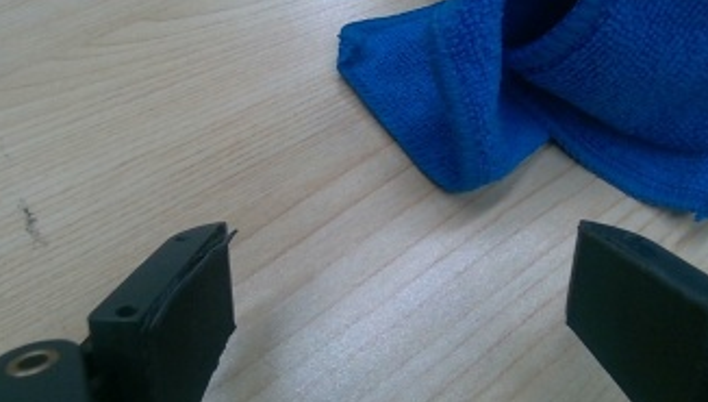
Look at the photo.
Query: How far does the camera sit from the blue cloth located at (563,83), in inches?
Result: 5.2 inches
Query: I want to know how far the spot at (485,264) is from the camera. Give it in inches.
Result: 5.0 inches
Query: Quick sanity check: the spot at (648,135) more than 13 inches out from the camera?
Result: No
Query: Quick sanity check: the spot at (437,250) more than 2 inches out from the camera?
Result: Yes
Query: i need the depth for the spot at (402,281)
Give it in inches.
Result: 4.9 inches
Query: dist the spot at (402,281) to the blue cloth located at (563,83), in inches?
Result: 2.8 inches
Query: depth of the spot at (526,66)
Give it in inches.
Result: 5.3 inches
